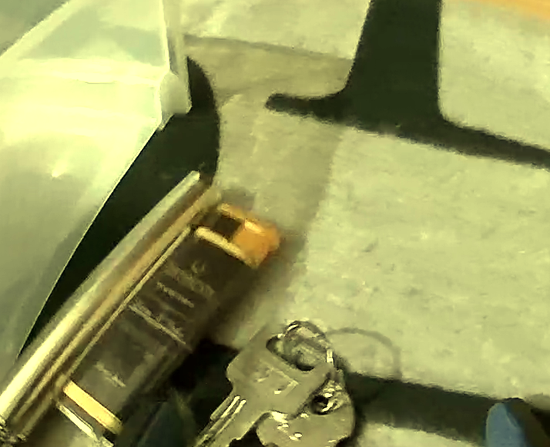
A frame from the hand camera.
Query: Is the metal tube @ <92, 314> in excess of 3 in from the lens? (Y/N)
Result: Y
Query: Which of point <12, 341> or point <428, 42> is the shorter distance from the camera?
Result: point <12, 341>
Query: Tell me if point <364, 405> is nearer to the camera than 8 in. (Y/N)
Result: Y
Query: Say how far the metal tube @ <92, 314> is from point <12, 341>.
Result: 1.3 in
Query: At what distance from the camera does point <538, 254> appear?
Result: 5.8 in
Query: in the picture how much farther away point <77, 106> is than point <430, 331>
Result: 2.8 in
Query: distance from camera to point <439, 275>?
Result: 5.7 in
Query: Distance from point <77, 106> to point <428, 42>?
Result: 6.9 in
